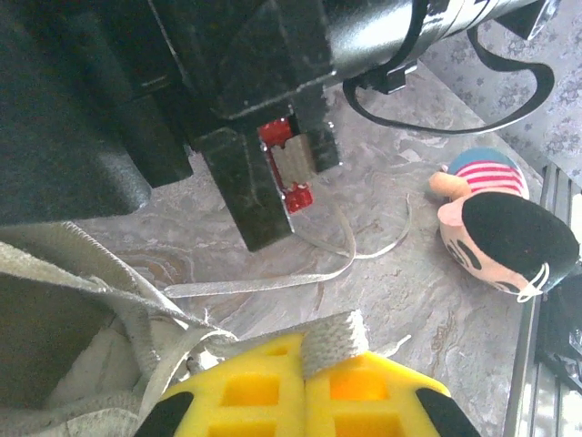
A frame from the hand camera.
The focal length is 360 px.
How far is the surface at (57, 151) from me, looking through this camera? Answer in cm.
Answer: ~6.4 cm.
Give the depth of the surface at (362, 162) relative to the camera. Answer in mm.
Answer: ~383 mm.
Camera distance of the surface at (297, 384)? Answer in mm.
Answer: ~66 mm.
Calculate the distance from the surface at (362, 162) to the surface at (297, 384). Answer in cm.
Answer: ~33.8 cm.
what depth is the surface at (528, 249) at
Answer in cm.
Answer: ~30.5 cm.
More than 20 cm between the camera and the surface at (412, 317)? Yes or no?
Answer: Yes.
